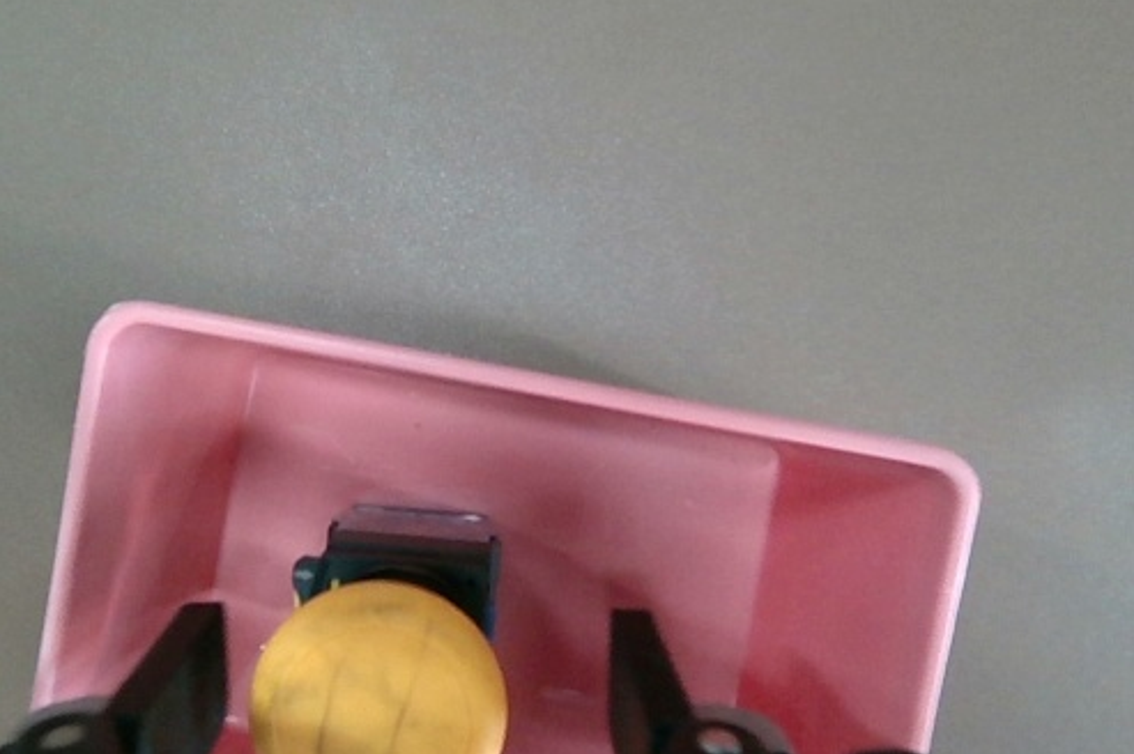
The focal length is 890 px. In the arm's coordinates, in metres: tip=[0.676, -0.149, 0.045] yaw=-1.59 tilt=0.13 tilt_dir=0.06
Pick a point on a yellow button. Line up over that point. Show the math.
Yellow button: pixel (380, 713)
Spot straight below the gripper: (423, 649)
Error right in the image ≈ -0.004 m
Error up in the image ≈ 0.003 m
Image right, in the arm's axes = (cos(yaw), sin(yaw)) = (cos(-1.59), sin(-1.59)) = (-0.019, -1.000)
Image up, in the arm's axes = (-sin(yaw), cos(yaw)) = (1.000, -0.019)
Move = error right · image right + error up · image up = -0.004 · (-0.019, -1.000) + 0.003 · (1.000, -0.019) = (0.003, 0.004) m
Goal = tip + move = (0.676, -0.149) + (0.003, 0.004) = (0.679, -0.145) m
Distance to move = √(0.003² + 0.004²) = 0.005 m
Lined up before the move (within 0.02 m)? 0.005 < 0.02, so yes
